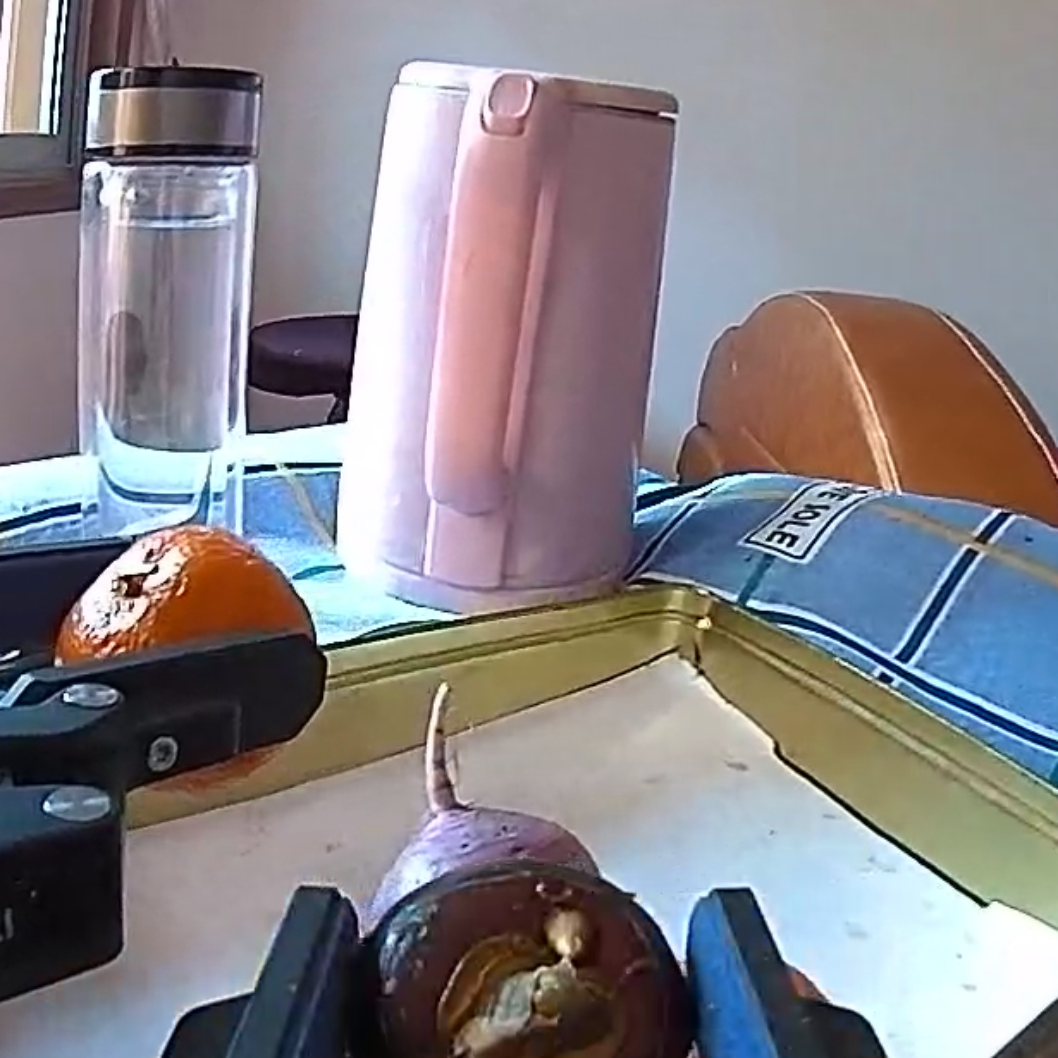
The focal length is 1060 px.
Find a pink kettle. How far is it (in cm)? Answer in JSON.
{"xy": [516, 239], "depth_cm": 33.5}
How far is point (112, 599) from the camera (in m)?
0.17
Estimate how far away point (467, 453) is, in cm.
36.9
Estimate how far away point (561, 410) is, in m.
0.42
